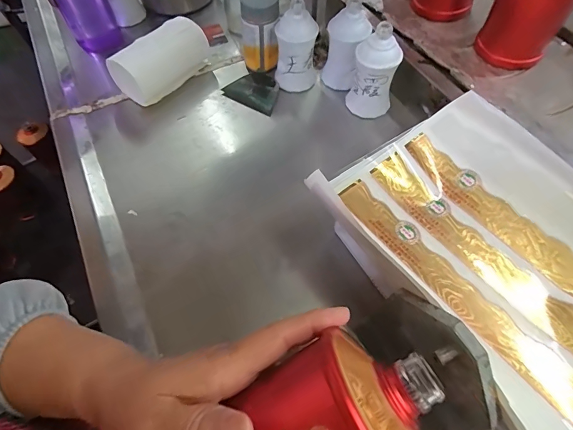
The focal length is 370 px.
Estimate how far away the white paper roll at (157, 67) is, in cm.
53.4
